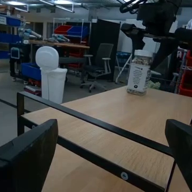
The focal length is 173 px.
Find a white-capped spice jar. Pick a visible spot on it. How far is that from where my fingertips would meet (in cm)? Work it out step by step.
Where the fingertips would meet: pixel (114, 127), depth ≈ 11.0 cm
White-capped spice jar: pixel (139, 73), depth ≈ 41.6 cm
Forward = object depth − fingertip depth = 41.6 − 11.0 = 30.6 cm
Right of the fingertips ≈ 9.0 cm
Down from the fingertips ≈ -7.8 cm
Distance = √(forward² + right² + down²) = √(30.6² + 9.0² + (-7.8)²) = 32.8 cm
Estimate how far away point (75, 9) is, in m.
4.896
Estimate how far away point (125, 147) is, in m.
0.187
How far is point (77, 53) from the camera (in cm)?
365.3
